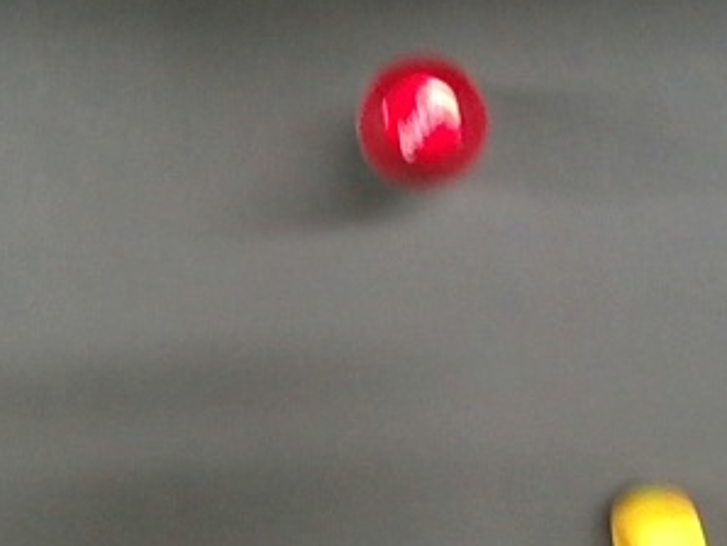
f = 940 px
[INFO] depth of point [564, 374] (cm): 49
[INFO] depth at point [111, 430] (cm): 51
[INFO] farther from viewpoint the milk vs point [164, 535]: No milk in this image
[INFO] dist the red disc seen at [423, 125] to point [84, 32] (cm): 25
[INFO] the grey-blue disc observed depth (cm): Grey-blue disc not visible
